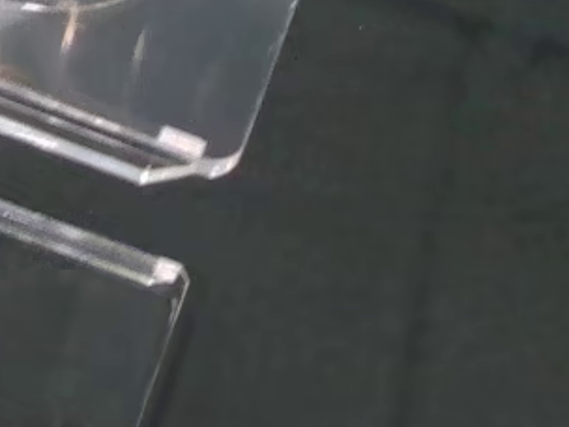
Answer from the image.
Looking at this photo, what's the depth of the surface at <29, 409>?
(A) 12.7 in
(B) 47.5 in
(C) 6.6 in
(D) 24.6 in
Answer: (A) 12.7 in
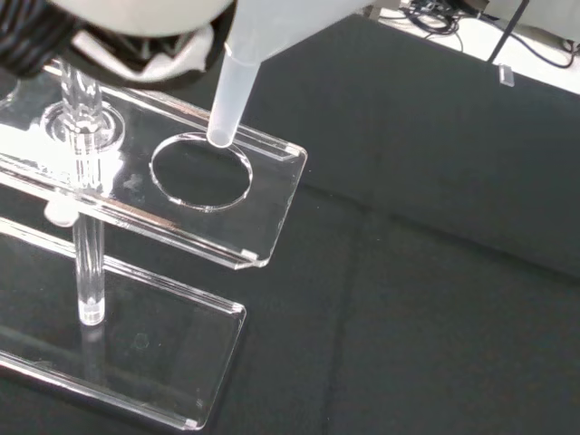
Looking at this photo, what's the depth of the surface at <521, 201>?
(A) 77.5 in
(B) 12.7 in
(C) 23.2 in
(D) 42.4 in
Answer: (C) 23.2 in
